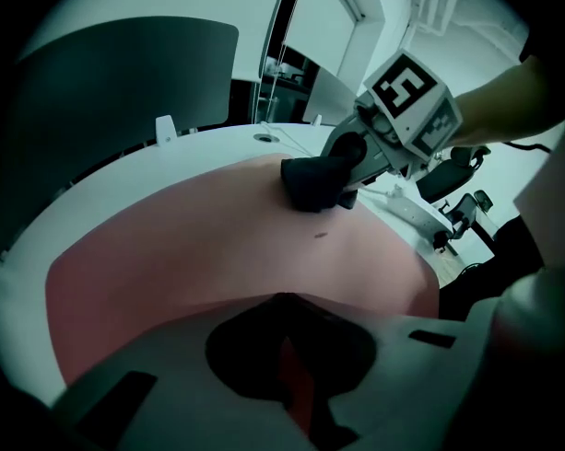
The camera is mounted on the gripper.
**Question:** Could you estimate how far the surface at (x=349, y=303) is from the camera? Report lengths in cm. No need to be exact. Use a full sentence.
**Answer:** In camera coordinates, the surface at (x=349, y=303) has a depth of 11 cm.

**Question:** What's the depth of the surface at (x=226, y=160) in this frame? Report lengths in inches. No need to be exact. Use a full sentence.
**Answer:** The camera is separated from the surface at (x=226, y=160) by 8 in.

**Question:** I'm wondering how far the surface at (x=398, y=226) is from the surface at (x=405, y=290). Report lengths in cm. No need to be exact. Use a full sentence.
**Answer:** A straight line from the surface at (x=405, y=290) to the surface at (x=398, y=226) would be 12 cm long.

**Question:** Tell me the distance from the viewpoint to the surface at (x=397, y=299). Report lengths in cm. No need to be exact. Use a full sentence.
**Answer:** Looking through the camera, the surface at (x=397, y=299) is about 12 cm away.

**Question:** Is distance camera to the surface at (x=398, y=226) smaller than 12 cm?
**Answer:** No.

